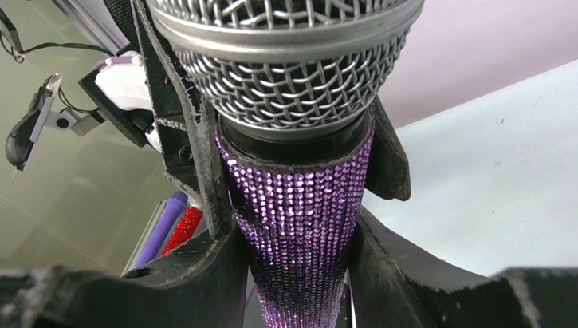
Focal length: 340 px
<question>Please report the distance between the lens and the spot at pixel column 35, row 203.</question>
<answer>Depth: 124.1 cm.</answer>
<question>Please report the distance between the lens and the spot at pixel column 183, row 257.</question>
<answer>Depth: 8.4 cm.</answer>
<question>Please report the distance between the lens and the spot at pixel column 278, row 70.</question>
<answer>Depth: 5.7 cm.</answer>
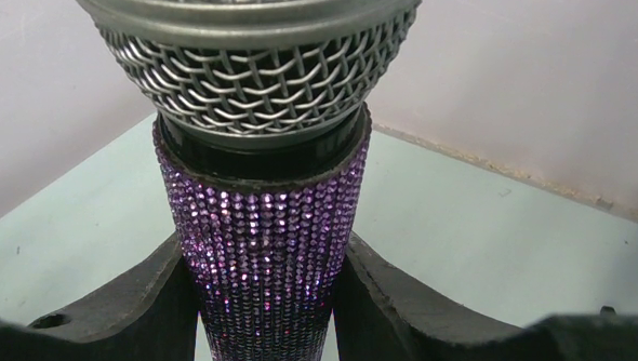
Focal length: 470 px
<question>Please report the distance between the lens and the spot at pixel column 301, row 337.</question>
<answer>Depth: 11.8 cm.</answer>
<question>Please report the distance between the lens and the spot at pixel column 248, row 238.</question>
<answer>Depth: 8.4 cm.</answer>
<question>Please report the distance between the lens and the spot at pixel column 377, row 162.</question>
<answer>Depth: 61.0 cm.</answer>
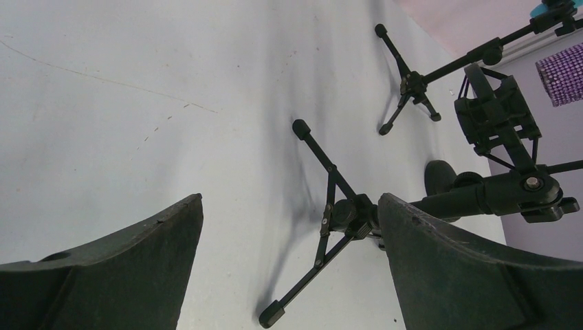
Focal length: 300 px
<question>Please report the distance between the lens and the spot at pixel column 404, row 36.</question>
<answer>Depth: 59.4 cm.</answer>
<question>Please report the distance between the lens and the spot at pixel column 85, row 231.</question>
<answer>Depth: 18.4 cm.</answer>
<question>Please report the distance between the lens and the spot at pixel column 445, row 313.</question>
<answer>Depth: 8.5 cm.</answer>
